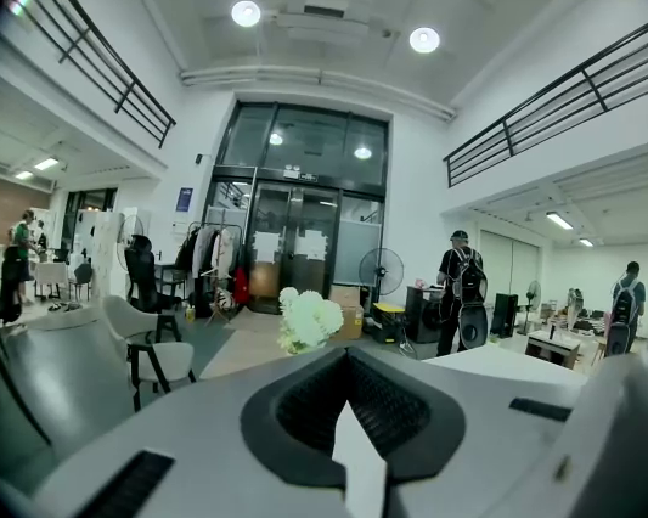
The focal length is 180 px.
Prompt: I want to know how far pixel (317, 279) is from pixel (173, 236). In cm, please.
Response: 298.6

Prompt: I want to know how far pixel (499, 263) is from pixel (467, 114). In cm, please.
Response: 387.3

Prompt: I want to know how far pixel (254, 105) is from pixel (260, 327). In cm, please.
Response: 495.9

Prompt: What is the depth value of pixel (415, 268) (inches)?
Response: 138.2

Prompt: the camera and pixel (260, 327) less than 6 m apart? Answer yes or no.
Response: yes

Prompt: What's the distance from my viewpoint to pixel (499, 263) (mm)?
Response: 3714

